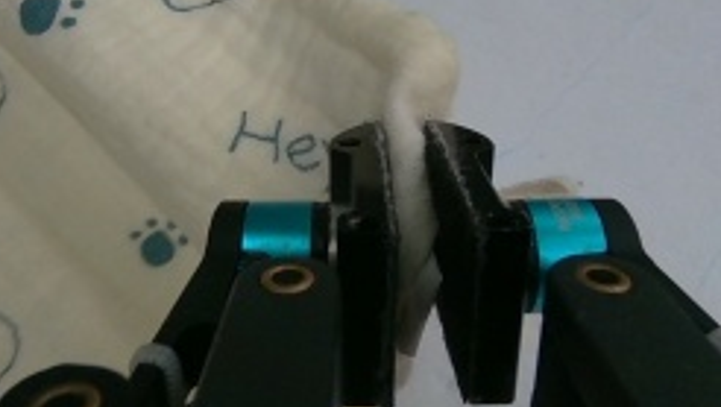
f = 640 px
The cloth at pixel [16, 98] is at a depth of 7.8 inches.
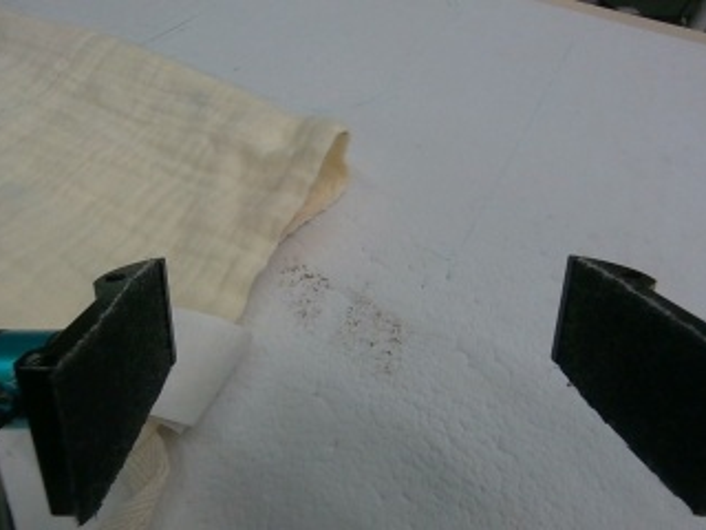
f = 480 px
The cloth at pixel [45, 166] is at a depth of 7.4 inches.
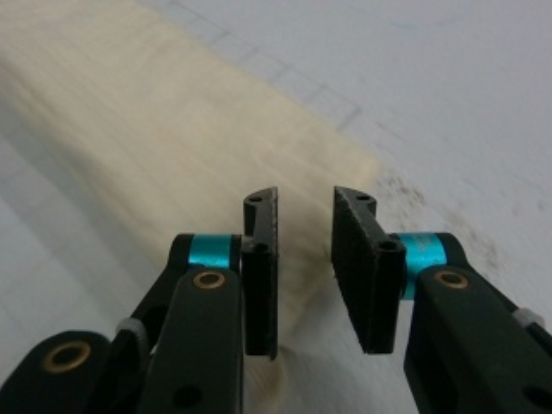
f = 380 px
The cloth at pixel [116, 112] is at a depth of 6.0 inches.
